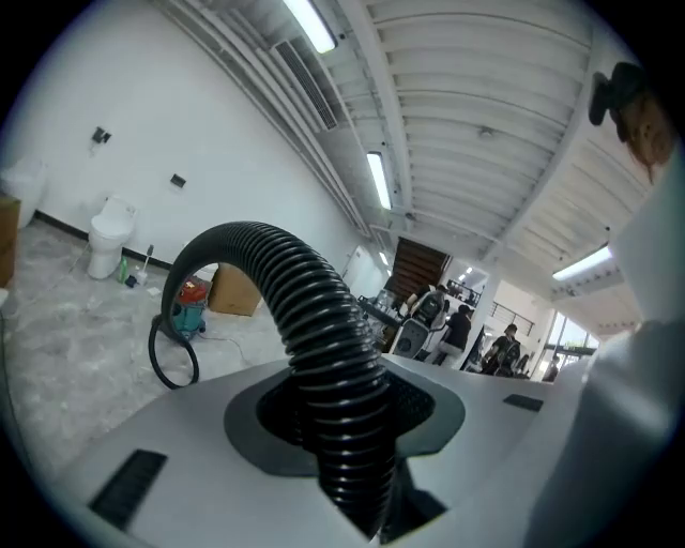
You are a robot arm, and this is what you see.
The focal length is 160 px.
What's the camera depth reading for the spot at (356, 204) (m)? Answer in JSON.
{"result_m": 3.47}
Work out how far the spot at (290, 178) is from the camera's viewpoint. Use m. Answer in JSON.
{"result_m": 2.38}
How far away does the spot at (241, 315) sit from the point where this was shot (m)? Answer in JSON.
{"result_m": 1.80}
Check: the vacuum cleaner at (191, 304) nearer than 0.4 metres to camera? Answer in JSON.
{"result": false}
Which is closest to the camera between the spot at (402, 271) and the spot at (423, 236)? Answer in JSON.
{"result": "spot at (423, 236)"}
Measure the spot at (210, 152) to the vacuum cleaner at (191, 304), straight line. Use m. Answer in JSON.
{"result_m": 1.82}
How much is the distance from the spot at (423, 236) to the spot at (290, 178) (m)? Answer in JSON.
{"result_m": 2.87}
